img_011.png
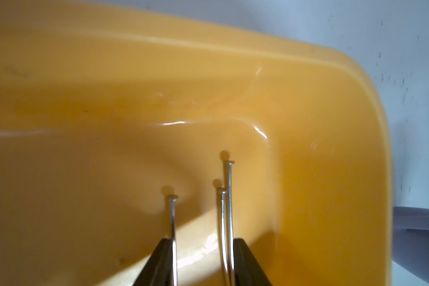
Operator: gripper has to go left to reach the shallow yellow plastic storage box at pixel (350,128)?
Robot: no
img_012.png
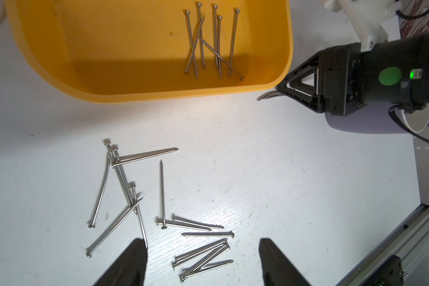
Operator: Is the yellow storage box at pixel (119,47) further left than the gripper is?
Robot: yes
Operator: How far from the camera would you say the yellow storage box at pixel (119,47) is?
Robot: In camera coordinates, the yellow storage box at pixel (119,47) has a depth of 19.0 cm.
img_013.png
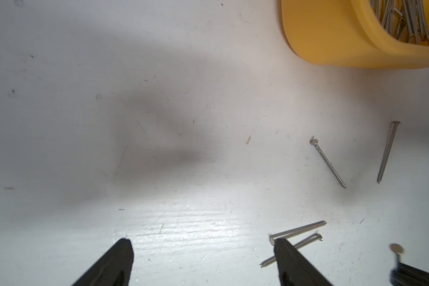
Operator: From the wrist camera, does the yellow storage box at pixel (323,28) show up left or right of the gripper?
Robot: The side of the gripper that the yellow storage box at pixel (323,28) is on is the right.
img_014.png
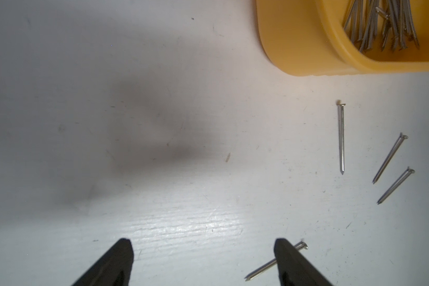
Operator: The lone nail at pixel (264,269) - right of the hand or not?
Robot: yes
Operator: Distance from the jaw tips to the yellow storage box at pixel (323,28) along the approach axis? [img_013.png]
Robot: Projected onto the approach axis, the distance from the fingertips to the yellow storage box at pixel (323,28) comes to 7.7 cm.
